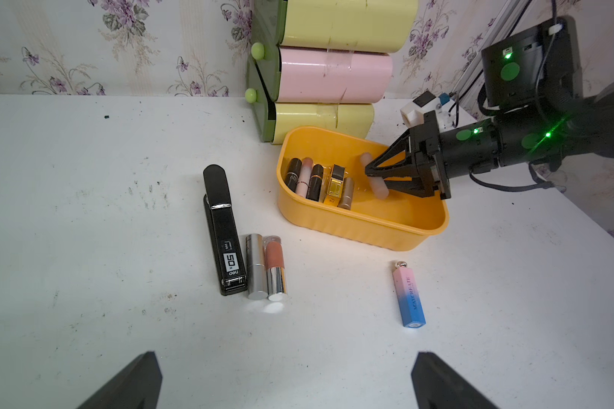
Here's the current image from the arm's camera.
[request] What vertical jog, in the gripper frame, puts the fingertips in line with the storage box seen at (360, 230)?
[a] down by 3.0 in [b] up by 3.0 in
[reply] a
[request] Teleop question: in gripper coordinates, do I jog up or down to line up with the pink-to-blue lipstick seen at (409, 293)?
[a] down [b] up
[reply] a
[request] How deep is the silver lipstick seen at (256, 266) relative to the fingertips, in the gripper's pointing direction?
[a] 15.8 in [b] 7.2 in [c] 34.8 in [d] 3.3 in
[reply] b
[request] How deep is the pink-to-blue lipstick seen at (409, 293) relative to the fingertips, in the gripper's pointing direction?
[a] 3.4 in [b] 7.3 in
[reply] b
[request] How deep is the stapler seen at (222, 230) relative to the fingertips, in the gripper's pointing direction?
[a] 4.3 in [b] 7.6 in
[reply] b
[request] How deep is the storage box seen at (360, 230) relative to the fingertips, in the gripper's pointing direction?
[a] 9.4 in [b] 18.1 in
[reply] a
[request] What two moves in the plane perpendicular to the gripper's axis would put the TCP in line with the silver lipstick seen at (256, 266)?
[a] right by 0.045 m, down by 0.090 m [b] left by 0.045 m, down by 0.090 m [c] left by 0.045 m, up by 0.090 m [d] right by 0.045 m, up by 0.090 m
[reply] b
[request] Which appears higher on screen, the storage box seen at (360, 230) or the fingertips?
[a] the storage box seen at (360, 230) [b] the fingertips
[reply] a
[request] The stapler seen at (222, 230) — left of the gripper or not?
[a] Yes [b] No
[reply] a
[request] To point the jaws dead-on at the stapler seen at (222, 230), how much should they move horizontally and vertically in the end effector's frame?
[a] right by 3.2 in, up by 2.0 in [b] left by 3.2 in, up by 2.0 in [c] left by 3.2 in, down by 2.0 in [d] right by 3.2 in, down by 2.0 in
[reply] c
